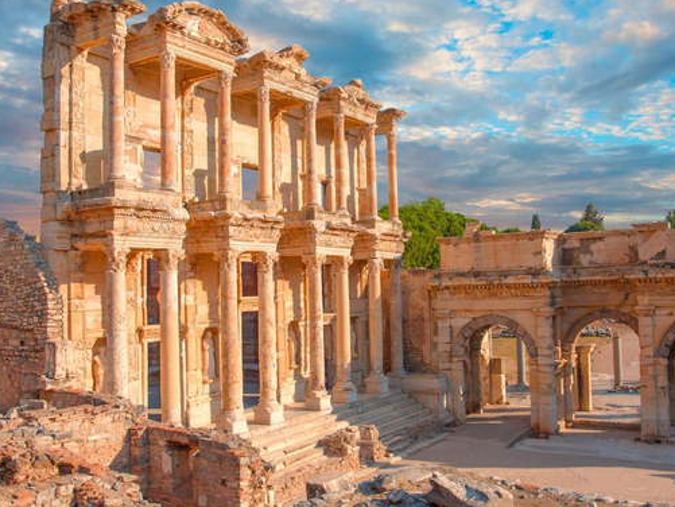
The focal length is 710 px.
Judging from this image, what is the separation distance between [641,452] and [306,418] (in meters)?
10.5

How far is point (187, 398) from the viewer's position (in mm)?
21157

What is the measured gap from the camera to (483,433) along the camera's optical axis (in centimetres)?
2521

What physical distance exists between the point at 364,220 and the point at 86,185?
38.0 feet

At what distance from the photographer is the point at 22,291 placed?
17.7 m

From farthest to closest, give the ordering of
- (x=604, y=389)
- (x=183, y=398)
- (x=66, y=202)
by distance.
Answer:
(x=604, y=389)
(x=183, y=398)
(x=66, y=202)

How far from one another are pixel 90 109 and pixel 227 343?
7.46 metres

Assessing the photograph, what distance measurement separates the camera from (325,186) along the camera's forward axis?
2897cm

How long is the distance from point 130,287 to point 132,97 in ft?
18.2

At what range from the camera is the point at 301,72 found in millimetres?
23975

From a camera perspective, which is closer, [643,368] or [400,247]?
[643,368]

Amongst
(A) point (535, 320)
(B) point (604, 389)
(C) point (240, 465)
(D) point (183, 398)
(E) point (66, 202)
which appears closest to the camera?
(C) point (240, 465)

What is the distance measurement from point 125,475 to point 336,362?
14.5 m

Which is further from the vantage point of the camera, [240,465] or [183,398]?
[183,398]

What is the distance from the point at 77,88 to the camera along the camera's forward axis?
18718mm

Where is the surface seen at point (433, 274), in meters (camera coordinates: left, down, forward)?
(-3.81, 0.82, 28.00)

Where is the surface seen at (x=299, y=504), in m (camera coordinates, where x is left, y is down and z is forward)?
(0.58, 3.90, 11.04)

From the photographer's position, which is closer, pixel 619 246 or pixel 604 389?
pixel 619 246

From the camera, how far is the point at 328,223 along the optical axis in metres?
24.5

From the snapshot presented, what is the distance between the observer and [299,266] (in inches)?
1036

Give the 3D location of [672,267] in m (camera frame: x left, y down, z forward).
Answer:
(-10.86, 0.46, 22.54)

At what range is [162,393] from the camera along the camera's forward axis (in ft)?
61.8

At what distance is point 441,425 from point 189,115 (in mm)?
14044
